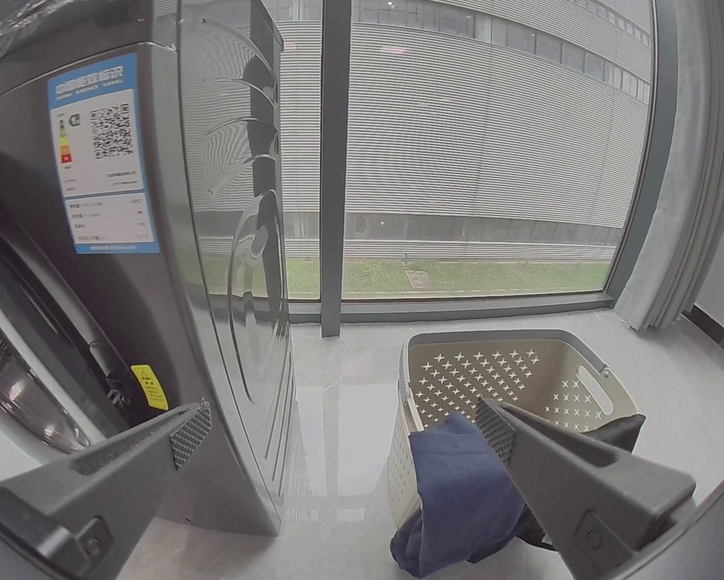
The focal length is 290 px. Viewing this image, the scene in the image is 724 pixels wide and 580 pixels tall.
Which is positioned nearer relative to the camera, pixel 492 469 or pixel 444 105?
pixel 492 469

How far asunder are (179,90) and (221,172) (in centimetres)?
8.3

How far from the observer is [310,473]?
1.914 feet

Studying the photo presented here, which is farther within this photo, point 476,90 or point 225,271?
point 476,90

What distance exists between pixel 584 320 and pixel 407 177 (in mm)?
1066

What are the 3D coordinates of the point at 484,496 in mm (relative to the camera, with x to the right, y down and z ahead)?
(136, 226, 264)

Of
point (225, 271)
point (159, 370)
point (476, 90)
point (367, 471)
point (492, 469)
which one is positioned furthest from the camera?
point (476, 90)

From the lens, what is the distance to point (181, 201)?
0.468 ft

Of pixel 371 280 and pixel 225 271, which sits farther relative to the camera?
pixel 371 280

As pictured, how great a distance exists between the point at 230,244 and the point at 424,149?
821 mm

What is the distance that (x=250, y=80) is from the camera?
24.2cm

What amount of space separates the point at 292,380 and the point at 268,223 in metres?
0.444

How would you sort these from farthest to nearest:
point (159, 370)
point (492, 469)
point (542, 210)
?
point (542, 210) > point (492, 469) > point (159, 370)

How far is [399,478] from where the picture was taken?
46.2 centimetres

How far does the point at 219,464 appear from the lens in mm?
264

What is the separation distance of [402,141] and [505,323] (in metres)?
0.819

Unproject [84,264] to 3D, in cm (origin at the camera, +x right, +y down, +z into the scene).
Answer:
(-17.9, -1.2, 13.4)

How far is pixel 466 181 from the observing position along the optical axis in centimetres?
93.5

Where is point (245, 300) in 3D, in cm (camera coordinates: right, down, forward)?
(-12.0, 1.2, 28.0)

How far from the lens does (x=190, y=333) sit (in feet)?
0.564

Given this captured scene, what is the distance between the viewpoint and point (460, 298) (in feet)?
3.872

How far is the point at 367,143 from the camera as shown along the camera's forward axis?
2.731 ft

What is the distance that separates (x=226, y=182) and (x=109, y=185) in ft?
0.351
